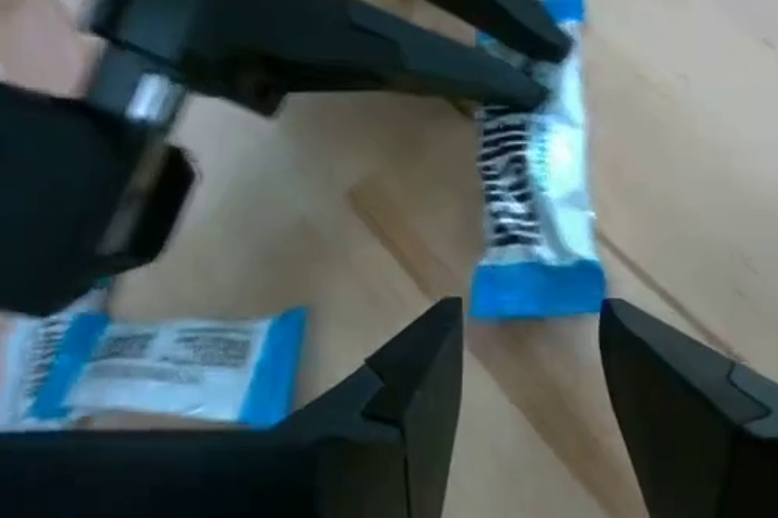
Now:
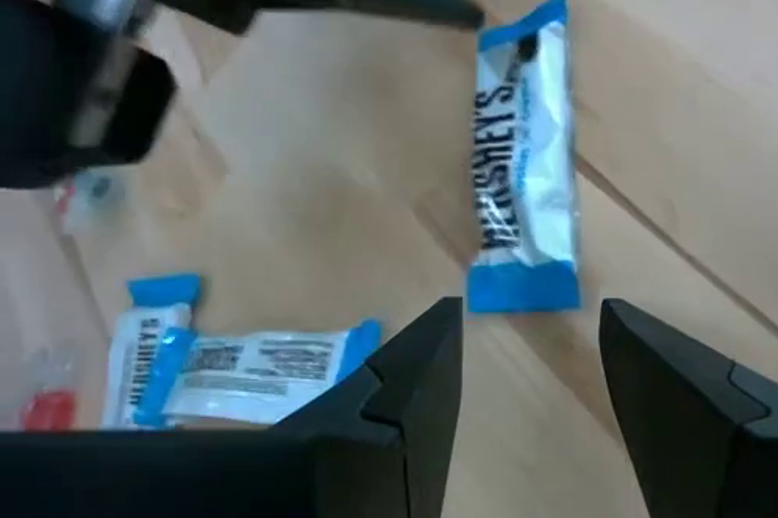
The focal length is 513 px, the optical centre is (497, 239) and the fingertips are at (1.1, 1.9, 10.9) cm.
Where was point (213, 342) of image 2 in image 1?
[126, 330]
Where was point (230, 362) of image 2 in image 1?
[143, 351]
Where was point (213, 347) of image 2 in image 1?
[126, 334]
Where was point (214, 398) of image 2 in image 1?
[123, 388]
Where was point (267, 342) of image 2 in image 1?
[184, 330]
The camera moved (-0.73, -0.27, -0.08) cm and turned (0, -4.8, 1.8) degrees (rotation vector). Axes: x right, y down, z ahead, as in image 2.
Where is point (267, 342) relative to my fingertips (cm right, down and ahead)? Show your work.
Match in image 1: (184, 330)
Lens distortion: small, but there's too little parallax to triangulate reliably
Estimated depth ≈ 15.8 cm
Right of the camera = (x - centre x) × depth / focal length = (267 - 497) × 15.8 / 513 = -7.1 cm
Down from the camera = (y - centre y) × depth / focal length = (342 - 239) × 15.8 / 513 = 3.2 cm
From the fingertips = (right, down, depth) - fingertips = (-7.1, 3.2, 15.8) - (1.1, 1.9, 10.9) = (-8.2, 1.3, 4.9) cm
Would closing now pinch that exact spot? no
